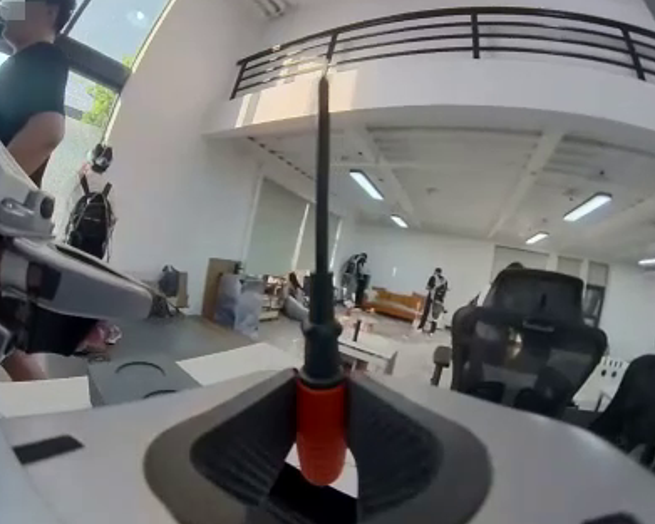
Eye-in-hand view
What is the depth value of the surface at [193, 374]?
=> 0.52 meters
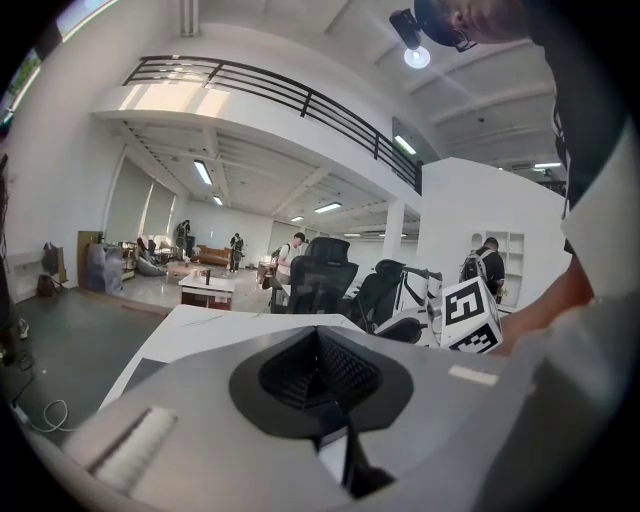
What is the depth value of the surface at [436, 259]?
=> 2.53 meters
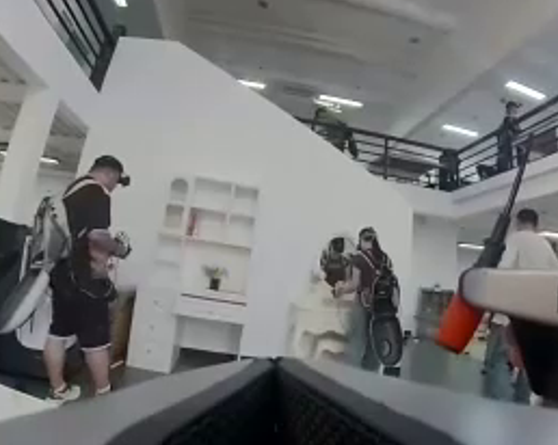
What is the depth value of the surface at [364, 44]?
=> 6.32 meters
